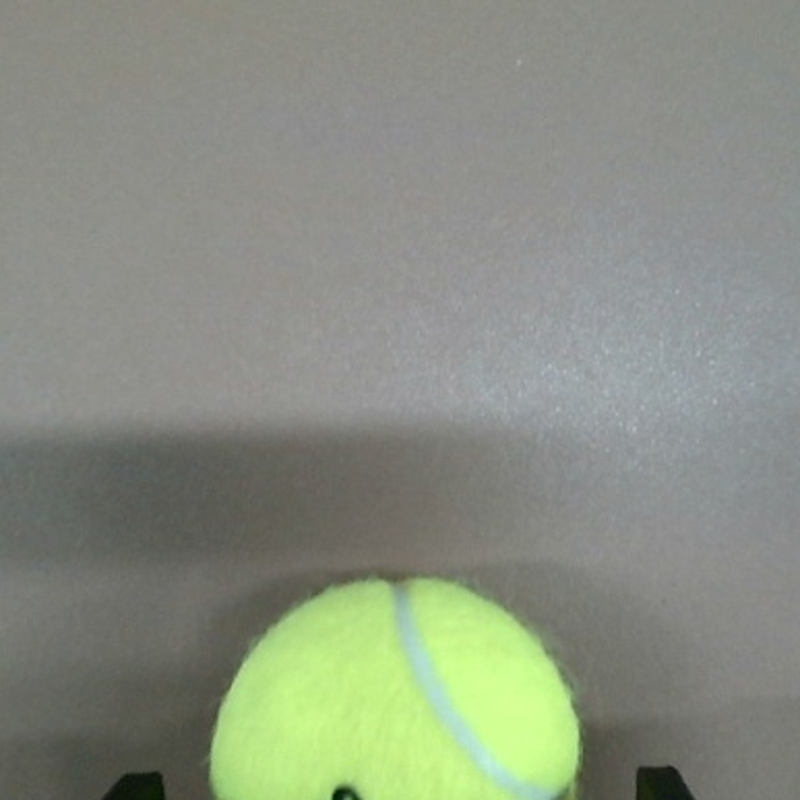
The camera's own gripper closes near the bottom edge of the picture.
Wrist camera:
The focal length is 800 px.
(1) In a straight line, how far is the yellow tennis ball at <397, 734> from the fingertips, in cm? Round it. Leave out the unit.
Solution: 4
